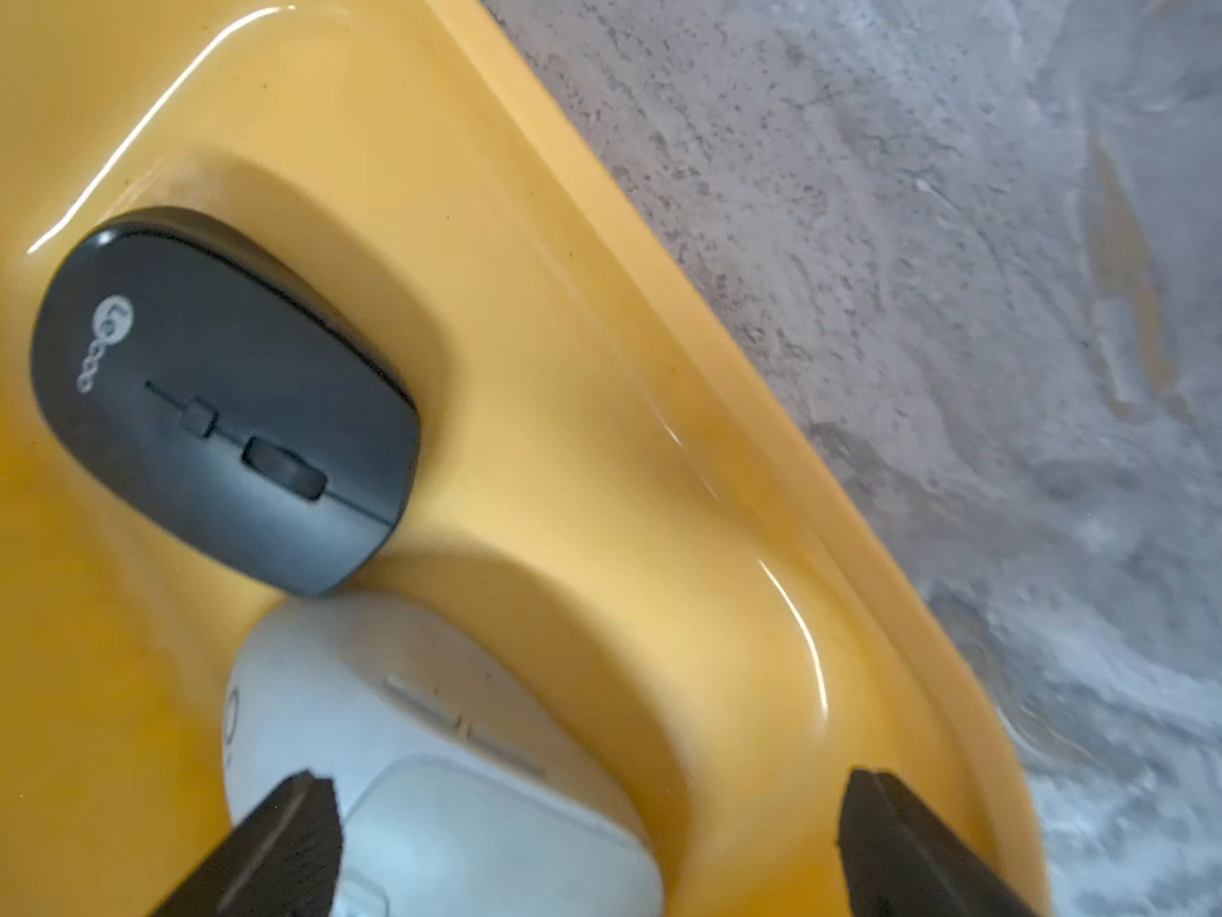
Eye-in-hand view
Give an estimate of the overall length of the black mouse @ (212,393). Give it in centimeters. Format: JSON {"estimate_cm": 8.6}
Tell me the width of the black mouse @ (212,393) in the real world. Give it in centimeters. Format: JSON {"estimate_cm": 5.7}
Estimate the distance from the camera to the black mouse @ (212,393). Give it in centimeters. Format: JSON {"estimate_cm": 14.4}
